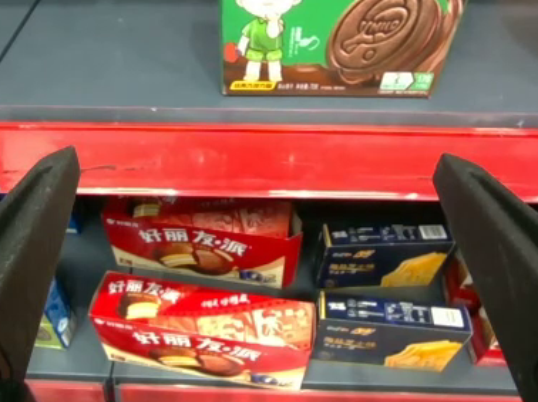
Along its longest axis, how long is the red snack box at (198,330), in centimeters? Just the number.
23.1
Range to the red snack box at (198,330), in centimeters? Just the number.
47.6
